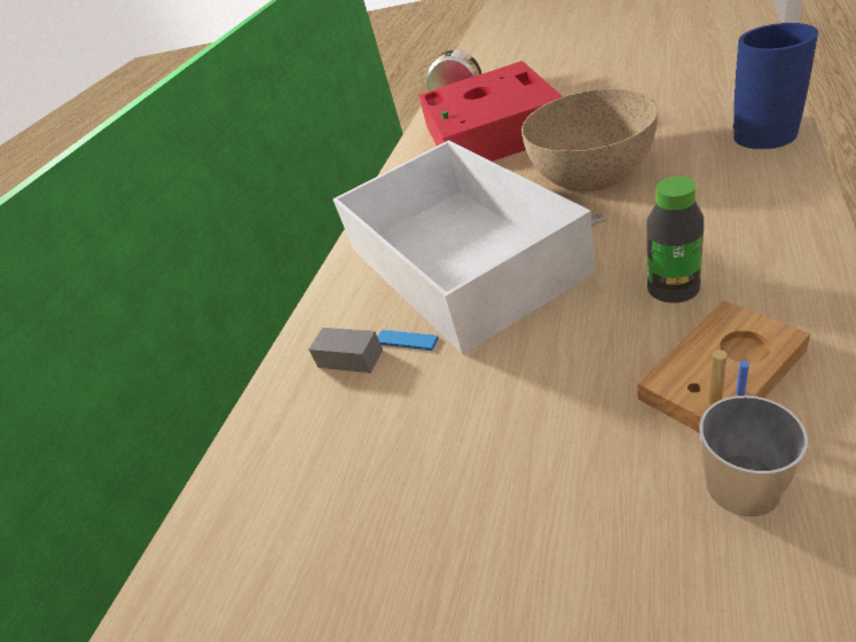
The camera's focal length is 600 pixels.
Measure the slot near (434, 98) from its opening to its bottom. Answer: about 0.8 cm
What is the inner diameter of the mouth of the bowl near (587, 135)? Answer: about 14.9 cm
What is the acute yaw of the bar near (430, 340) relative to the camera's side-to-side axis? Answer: about 22 deg
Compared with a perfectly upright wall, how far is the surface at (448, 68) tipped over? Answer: about 0 deg
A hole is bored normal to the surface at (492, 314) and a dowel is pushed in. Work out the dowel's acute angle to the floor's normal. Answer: about 90 deg
